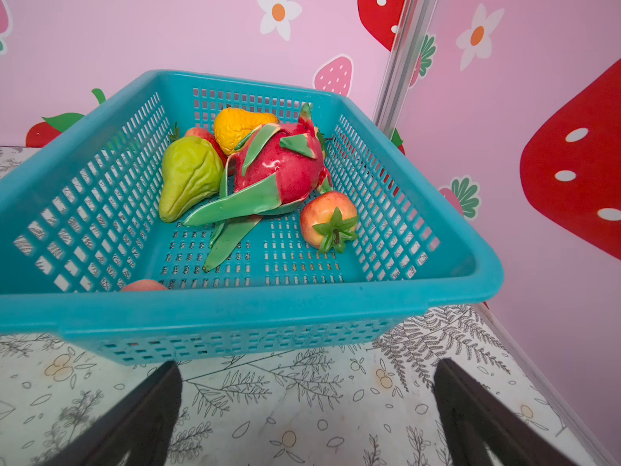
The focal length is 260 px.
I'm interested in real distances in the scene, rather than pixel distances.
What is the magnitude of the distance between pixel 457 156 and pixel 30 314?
408 millimetres

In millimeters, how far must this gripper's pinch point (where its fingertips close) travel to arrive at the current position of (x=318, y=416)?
100

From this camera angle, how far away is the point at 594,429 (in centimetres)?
22.9

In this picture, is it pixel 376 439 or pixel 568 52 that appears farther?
pixel 568 52

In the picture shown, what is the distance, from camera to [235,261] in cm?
25.1

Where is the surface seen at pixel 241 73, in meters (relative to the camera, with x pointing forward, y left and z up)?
(0.392, 0.106, 0.228)

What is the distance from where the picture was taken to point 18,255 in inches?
4.85

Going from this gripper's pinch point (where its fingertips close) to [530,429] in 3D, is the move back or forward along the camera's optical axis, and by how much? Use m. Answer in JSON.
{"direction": "back", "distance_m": 0.032}

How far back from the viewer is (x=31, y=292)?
128mm

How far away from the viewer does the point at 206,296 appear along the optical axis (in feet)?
0.34

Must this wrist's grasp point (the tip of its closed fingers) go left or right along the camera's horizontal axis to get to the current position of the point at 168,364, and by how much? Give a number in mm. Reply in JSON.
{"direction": "left", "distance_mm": 46}

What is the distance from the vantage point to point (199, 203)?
0.994 ft

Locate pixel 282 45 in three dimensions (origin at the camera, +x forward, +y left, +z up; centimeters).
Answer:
(38.3, 4.2, 26.4)

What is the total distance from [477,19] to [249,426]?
1.476 feet

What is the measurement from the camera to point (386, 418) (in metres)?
0.18

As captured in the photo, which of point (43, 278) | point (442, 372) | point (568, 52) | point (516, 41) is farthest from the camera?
point (516, 41)

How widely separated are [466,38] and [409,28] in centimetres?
10.7

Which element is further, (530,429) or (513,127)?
(513,127)

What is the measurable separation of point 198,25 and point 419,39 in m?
0.33

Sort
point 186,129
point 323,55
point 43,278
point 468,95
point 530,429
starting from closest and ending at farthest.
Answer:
point 530,429 < point 43,278 < point 468,95 < point 186,129 < point 323,55

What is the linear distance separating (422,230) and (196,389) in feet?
0.61

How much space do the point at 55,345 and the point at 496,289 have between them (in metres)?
0.28

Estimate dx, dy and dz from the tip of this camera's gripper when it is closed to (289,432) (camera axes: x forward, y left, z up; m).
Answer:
(0.068, 0.011, -0.067)

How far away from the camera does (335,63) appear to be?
0.42m

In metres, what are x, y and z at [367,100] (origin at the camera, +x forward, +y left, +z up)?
(0.466, -0.103, 0.224)

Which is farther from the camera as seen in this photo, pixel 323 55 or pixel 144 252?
pixel 323 55

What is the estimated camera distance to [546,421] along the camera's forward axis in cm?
19.3
